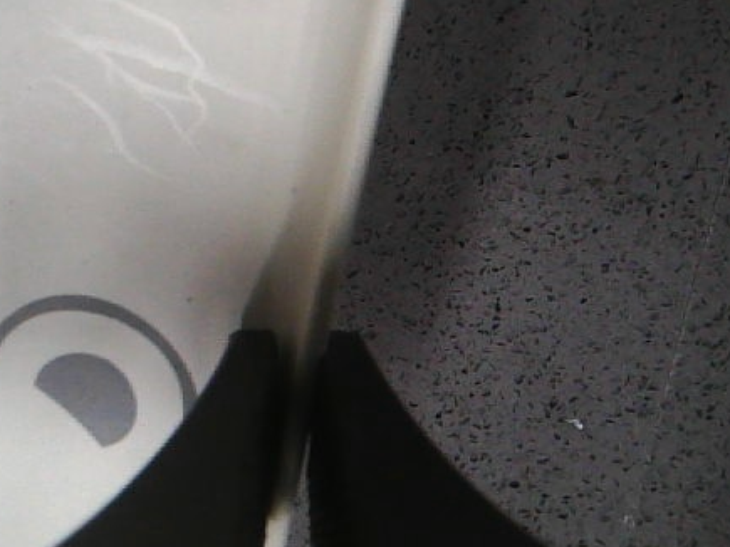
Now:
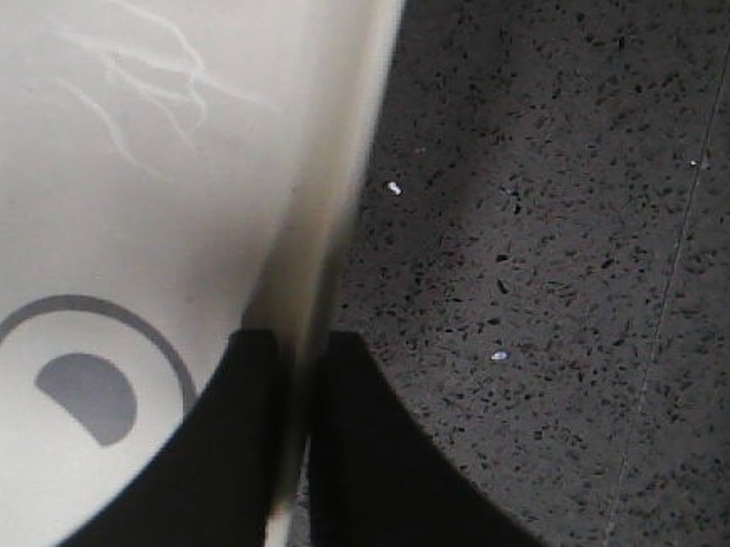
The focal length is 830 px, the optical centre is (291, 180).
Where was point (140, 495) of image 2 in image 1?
on the gripper
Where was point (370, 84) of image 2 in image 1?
moved
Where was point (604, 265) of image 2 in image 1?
[674, 101]
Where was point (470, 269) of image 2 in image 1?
[539, 106]
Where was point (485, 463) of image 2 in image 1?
[552, 297]
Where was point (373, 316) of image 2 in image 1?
[441, 153]
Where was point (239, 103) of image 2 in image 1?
moved
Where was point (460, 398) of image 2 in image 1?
[527, 233]
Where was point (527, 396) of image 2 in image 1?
[595, 231]
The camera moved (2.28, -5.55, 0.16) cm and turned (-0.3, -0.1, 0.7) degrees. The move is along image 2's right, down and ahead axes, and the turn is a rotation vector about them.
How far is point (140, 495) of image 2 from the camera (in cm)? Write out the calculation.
Same point in image 1: it moves with the camera, so can't triangulate
Depth ≈ 7.5 cm
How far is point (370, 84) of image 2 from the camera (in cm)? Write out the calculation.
Same point in image 1: it moved, so can't triangulate
Depth ≈ 13.2 cm
